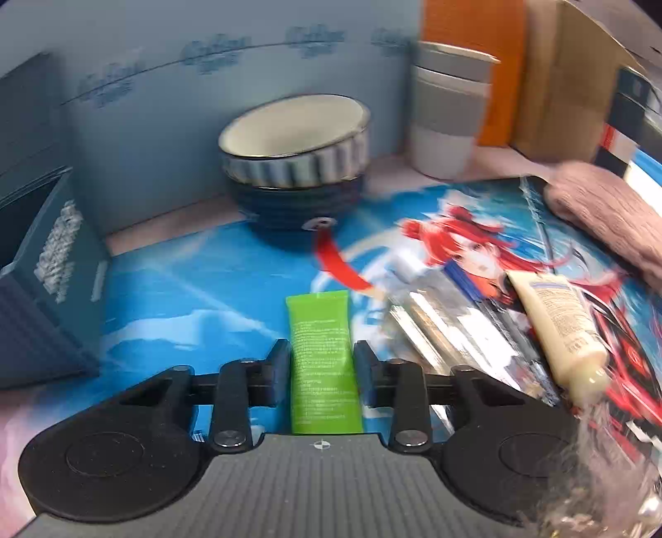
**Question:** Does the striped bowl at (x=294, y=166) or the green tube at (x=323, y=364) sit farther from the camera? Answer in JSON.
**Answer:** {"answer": "striped bowl"}

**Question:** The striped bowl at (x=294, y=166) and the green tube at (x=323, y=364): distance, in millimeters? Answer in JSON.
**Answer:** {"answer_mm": 110}

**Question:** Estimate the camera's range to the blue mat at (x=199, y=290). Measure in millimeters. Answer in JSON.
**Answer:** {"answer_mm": 194}

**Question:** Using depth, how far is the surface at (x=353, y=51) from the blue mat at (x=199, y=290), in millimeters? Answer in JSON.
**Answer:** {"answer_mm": 238}

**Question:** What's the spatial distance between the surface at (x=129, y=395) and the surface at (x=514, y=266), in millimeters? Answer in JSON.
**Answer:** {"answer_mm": 250}

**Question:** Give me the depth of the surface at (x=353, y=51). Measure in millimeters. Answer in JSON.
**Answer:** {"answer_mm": 222}

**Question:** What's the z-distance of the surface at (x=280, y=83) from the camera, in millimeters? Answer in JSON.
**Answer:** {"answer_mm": 220}

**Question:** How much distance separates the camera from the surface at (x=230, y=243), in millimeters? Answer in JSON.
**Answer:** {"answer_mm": 225}

